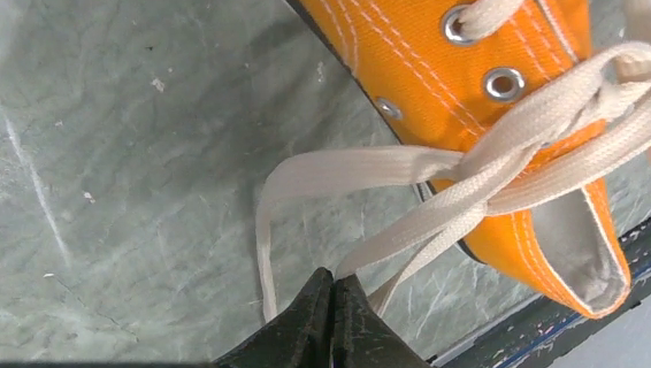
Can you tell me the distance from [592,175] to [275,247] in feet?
0.368

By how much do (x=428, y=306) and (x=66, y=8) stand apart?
21.0 centimetres

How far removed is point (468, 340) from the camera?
0.303 metres

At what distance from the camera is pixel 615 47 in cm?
10.6

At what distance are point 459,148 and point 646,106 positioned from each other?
0.045 metres

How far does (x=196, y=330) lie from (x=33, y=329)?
5.5cm

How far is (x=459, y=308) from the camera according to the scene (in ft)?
0.903

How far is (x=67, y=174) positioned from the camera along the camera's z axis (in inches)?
5.44

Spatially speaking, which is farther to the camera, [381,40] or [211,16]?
[211,16]

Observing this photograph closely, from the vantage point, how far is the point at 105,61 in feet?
0.416

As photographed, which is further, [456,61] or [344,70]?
[344,70]

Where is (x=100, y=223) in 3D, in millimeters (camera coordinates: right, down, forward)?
(-66, 12, 150)

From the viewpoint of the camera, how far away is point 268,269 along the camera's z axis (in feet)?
0.621

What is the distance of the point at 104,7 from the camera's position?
0.120 metres

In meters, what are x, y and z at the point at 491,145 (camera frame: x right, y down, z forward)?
(0.039, -0.009, 0.115)

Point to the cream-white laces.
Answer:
(561,121)

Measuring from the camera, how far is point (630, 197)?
0.961ft

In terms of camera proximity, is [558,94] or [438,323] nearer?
[558,94]
